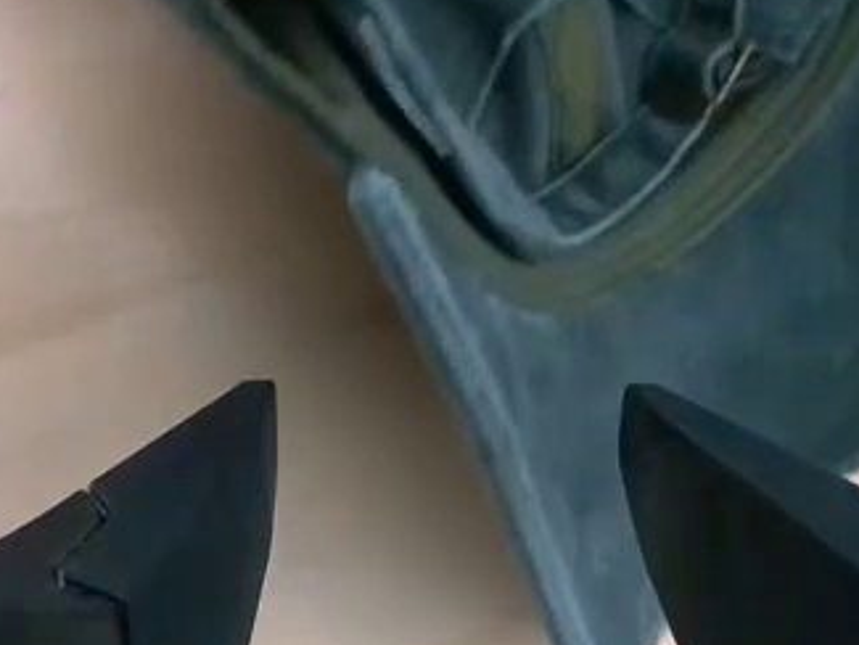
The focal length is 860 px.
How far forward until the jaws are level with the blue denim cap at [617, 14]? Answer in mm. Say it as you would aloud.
ninety-one millimetres
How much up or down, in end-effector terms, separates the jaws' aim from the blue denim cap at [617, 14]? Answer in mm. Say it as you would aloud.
forty-five millimetres up
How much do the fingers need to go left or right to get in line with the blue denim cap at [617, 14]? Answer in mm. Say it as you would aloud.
forty-two millimetres to the right
